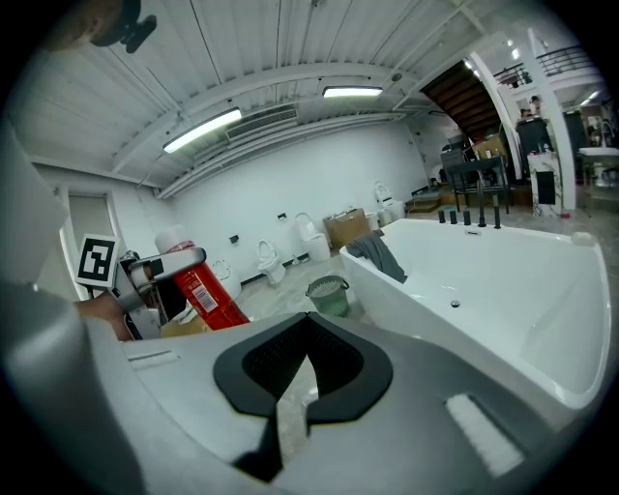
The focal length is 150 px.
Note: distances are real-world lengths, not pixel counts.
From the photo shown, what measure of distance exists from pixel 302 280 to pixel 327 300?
1.140 m

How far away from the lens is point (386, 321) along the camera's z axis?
2.482 feet

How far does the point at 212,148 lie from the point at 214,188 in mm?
818

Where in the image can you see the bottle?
[203,287]

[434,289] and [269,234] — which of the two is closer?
[434,289]

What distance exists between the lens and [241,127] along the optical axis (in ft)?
6.265

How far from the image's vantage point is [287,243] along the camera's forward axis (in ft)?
10.220

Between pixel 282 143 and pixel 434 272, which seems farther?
pixel 282 143

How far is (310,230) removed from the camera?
2.942 meters

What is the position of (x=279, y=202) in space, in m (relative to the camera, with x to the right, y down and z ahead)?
(-0.665, -0.809, 2.969)

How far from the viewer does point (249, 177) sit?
9.108 ft

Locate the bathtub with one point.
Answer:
(522, 289)

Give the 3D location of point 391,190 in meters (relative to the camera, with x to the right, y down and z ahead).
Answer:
(2.121, -1.320, 3.451)

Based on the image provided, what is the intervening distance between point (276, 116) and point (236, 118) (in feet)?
2.569

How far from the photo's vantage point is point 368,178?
327.6cm

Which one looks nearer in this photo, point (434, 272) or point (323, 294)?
point (434, 272)

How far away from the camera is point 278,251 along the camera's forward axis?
10.158 feet

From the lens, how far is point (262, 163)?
2790mm

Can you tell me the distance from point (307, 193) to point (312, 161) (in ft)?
2.429
